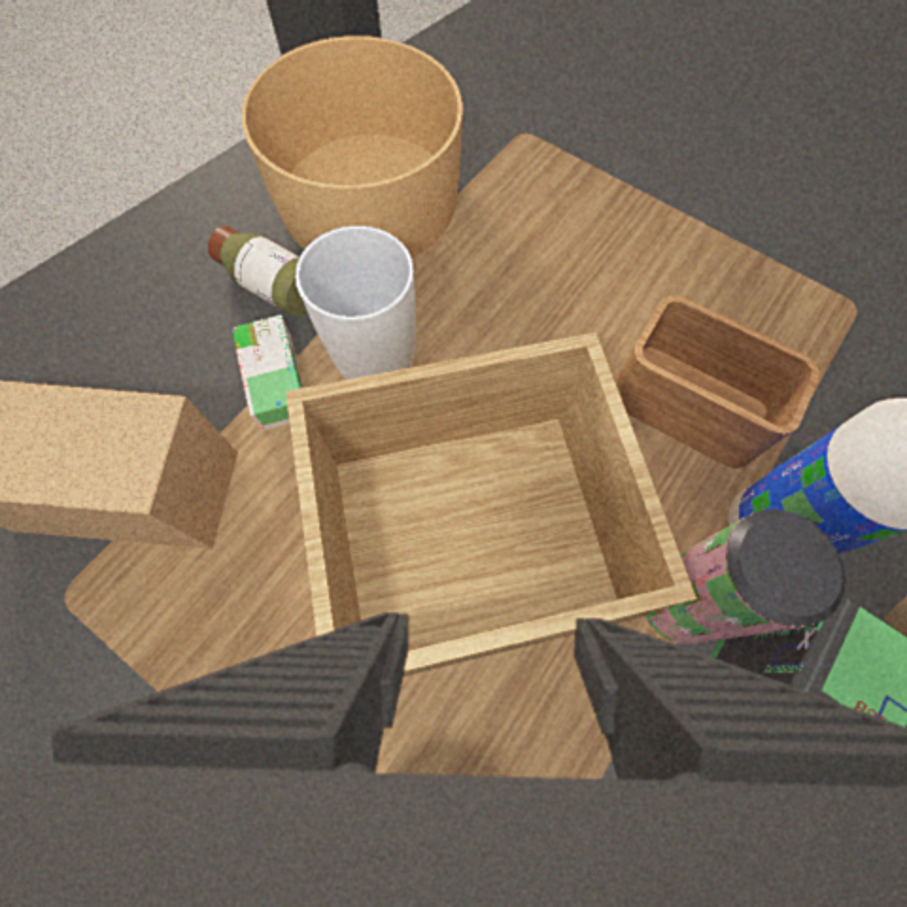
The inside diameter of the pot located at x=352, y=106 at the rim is 160 mm.
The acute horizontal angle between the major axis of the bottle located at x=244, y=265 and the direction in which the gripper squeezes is 32°.
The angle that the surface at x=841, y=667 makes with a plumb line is 90°.
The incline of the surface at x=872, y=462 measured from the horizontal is 64°.
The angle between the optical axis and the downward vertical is 22°.
